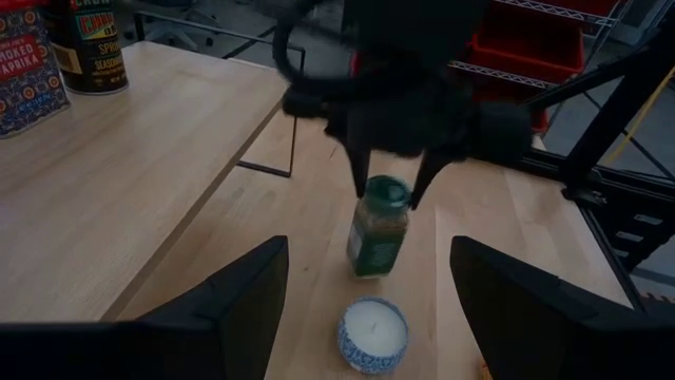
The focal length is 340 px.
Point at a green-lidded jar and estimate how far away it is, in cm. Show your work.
Pixel: (381, 214)
Edge pixels: (353, 222), (404, 233)
Size in the image = √((404 − 353)² + (233 − 222)²) = 52 px
True size ≈ 4.9 cm
Distance from the camera = focal length × true size / size in the image = 340 × 4.9 / 52 = 32.0 cm
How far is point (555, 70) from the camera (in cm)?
173.0
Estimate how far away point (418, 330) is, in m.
0.339
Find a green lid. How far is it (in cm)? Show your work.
Pixel: (387, 191)
Edge pixels: (365, 191), (409, 199)
Size in the image = √((409 − 365)² + (199 − 191)²) = 45 px
True size ≈ 4.0 cm
Distance from the camera = focal length × true size / size in the image = 340 × 4.0 / 45 = 30.2 cm
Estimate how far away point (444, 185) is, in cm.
55.1
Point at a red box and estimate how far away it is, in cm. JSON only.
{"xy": [528, 45], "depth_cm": 181.8}
